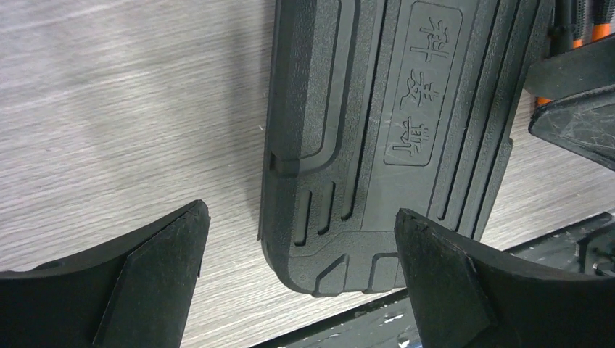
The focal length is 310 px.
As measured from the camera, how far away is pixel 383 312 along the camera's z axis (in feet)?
0.934

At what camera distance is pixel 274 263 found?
0.169 metres

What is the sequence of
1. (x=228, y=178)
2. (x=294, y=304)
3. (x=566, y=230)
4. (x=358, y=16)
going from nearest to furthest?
(x=358, y=16) < (x=228, y=178) < (x=294, y=304) < (x=566, y=230)

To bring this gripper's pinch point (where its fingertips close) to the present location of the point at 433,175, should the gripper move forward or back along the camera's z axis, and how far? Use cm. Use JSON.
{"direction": "forward", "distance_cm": 2.6}

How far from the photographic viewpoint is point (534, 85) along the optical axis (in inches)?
7.85

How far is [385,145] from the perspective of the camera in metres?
0.162

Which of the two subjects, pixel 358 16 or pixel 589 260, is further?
pixel 589 260

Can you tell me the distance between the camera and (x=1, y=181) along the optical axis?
0.182 meters

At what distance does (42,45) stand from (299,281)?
0.191 m

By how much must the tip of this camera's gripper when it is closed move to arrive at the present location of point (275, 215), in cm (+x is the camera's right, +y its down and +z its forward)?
(-1.3, 0.3, 1.2)

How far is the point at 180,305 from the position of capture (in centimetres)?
11.6

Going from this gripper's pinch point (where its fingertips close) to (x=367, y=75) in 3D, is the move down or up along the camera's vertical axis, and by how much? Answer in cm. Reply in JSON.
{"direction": "up", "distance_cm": 6.6}

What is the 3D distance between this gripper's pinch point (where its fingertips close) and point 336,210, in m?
0.025

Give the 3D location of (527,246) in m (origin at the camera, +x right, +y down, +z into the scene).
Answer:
(0.218, 0.072, 0.307)

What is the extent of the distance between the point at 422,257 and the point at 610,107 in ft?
0.322

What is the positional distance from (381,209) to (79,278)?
140 millimetres

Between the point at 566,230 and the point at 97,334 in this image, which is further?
the point at 566,230

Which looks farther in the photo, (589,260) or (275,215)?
(589,260)

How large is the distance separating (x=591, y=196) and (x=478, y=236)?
0.207m

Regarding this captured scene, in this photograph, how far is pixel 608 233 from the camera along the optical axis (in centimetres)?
31.7

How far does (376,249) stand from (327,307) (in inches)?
4.54

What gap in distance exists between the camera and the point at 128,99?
0.186 meters

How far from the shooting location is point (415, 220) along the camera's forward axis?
0.122 m

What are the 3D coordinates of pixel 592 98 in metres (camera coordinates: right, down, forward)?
(0.117, -0.031, 0.127)

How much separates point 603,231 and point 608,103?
28.1 centimetres

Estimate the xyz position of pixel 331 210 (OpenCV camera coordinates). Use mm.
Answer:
(13, 19, 166)

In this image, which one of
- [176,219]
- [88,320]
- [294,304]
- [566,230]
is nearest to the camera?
[88,320]
